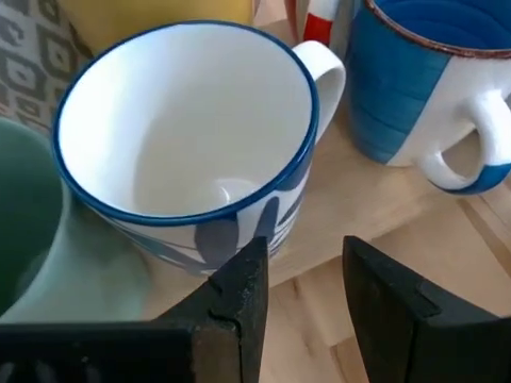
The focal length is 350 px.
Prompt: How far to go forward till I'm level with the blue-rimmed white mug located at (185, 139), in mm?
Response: roughly 55 millimetres

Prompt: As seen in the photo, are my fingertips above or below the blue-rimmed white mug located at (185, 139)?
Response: below

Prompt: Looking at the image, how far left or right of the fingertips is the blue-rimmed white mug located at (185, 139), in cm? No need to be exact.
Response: 5 centimetres left

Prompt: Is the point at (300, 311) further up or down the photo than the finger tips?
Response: down

